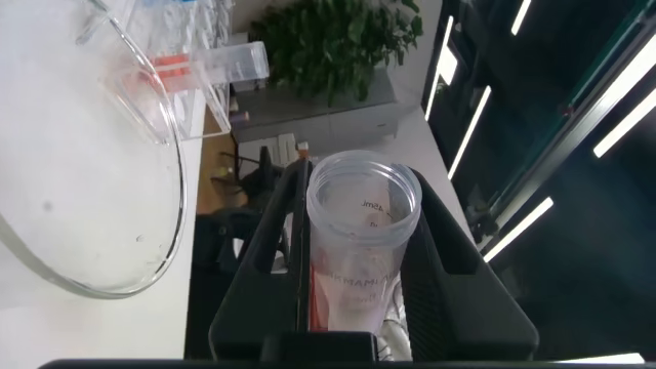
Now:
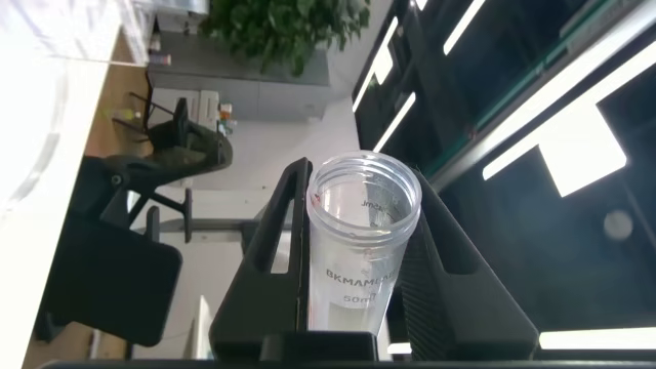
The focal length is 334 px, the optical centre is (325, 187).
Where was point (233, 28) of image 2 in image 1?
[295, 73]
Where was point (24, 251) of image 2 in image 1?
[166, 302]
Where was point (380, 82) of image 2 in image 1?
[448, 83]
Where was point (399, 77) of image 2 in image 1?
[467, 73]
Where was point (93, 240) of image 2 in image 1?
[213, 287]
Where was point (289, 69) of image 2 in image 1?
[353, 95]
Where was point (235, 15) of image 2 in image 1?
[295, 62]
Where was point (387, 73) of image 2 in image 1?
[454, 72]
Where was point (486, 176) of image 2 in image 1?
[599, 153]
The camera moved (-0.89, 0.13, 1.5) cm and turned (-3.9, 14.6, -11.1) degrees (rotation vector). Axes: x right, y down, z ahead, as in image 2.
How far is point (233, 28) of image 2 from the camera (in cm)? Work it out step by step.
Same point in image 1: (295, 73)
Lens distortion: small
With the camera's turn undone = (295, 73) rotated by (3.9, -14.6, 11.1) degrees = (231, 28)
Shift in x = 231 - 233 = -2 px, too small to triangulate
Depth by eye ≈ 258.5 cm
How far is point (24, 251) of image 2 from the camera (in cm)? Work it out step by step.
Same point in image 1: (166, 302)
Lens distortion: small
With the camera's turn undone = (166, 302) rotated by (3.9, -14.6, 11.1) degrees = (27, 249)
Shift in x = 27 - 24 = 3 px, too small to triangulate
Depth by eye ≈ 24.1 cm
